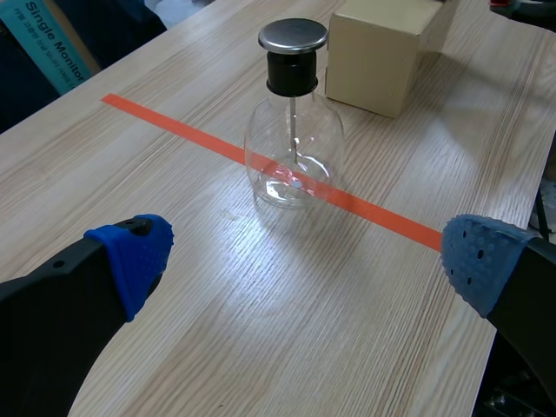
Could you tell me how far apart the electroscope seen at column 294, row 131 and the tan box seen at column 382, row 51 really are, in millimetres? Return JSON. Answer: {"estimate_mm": 162}
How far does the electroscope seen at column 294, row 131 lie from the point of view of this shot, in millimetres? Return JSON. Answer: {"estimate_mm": 276}
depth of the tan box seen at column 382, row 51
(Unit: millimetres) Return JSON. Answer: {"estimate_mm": 356}
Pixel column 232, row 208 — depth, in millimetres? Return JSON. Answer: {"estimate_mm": 341}
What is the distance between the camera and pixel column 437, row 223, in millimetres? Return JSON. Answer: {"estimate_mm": 316}
